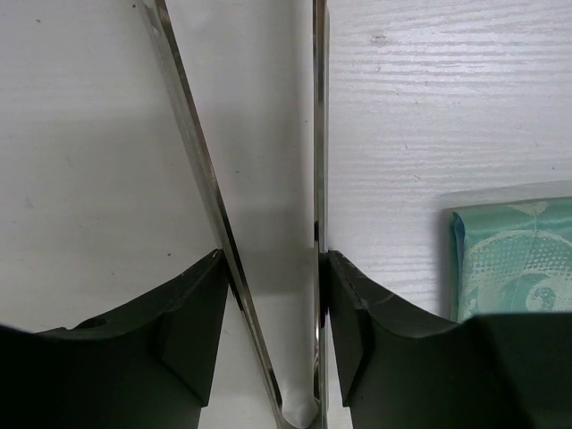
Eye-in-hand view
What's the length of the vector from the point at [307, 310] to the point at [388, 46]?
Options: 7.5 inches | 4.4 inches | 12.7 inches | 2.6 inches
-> 4.4 inches
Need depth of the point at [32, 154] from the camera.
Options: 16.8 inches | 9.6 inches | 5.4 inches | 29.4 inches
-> 5.4 inches
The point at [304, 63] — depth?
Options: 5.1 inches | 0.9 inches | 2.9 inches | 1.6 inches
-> 5.1 inches
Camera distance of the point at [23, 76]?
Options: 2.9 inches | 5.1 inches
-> 5.1 inches
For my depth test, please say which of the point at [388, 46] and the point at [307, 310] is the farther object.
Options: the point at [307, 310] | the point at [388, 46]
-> the point at [307, 310]
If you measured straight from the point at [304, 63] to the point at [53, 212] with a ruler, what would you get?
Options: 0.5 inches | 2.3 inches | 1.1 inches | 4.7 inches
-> 4.7 inches
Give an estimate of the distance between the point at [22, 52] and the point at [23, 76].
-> 0.3 inches
